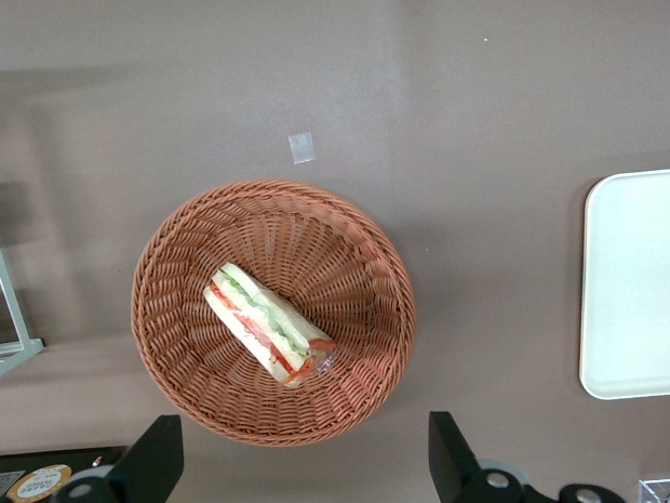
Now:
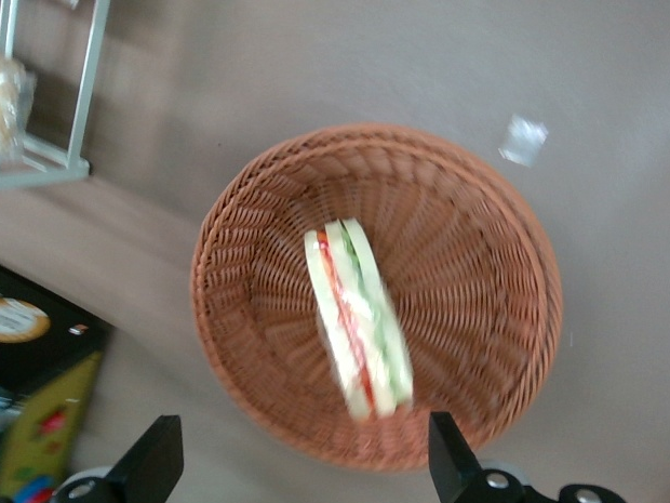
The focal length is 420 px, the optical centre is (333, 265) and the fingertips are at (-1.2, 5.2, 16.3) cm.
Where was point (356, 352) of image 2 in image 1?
[264, 343]
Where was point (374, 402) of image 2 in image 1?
[289, 365]
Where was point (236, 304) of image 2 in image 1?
[193, 369]
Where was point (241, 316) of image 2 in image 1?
[202, 376]
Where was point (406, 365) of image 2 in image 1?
[301, 330]
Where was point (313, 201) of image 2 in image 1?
[199, 267]
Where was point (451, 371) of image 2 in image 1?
[364, 322]
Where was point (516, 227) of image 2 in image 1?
[319, 204]
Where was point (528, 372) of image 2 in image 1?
[396, 288]
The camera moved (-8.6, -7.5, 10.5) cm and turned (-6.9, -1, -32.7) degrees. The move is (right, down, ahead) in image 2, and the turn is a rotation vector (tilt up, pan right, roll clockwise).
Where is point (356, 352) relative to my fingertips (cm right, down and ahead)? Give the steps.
Match in image 1: (264, 343)
Lens distortion: small
Corrected for the turn = (264, 343) rotated by (6.9, 1, 32.7) degrees = (255, 247)
Shift in y = 247 − 352 = -105 px
Pixels from centre = 247 − 265 = -18 px
Depth = (focal length × move down − pixels from centre × move ahead) ÷ shift = (420 × (-7.5) − (-18) × 10.5) ÷ (-105) = (-3150 − (-189)) ÷ (-105) = -2961 ÷ (-105) = 28.2 cm
Right of the camera = (x − centre x) × depth ÷ focal length = (356 − 333) × 28.2 ÷ 420 = 1.5 cm
Down from the camera = (y − centre y) × depth ÷ focal length = (352 − 265) × 28.2 ÷ 420 = 5.8 cm
From the fingertips = (right, down, depth) − fingertips = (1.5, 5.8, 28.2) − (-1.2, 5.2, 16.3) = (2.7, 0.6, 11.9) cm
Between the fingers? no
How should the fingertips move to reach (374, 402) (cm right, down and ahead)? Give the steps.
Match in image 1: (289, 365)
Lens distortion: small
Corrected for the turn = (289, 365) rotated by (6.9, 1, 32.7) degrees = (264, 279)
Shift in y = 279 − 402 = -123 px
Pixels from centre = 279 − 265 = 14 px
Depth = (focal length × move down − pixels from centre × move ahead) ÷ shift = (420 × (-7.5) − 14 × 10.5) ÷ (-123) = (-3150 − 147) ÷ (-123) = -3297 ÷ (-123) = 26.8 cm
Right of the camera = (x − centre x) × depth ÷ focal length = (374 − 333) × 26.8 ÷ 420 = 2.6 cm
Down from the camera = (y − centre y) × depth ÷ focal length = (402 − 265) × 26.8 ÷ 420 = 8.7 cm
From the fingertips = (right, down, depth) − fingertips = (2.6, 8.7, 26.8) − (-1.2, 5.2, 16.3) = (3.8, 3.5, 10.5) cm
Between the fingers? no
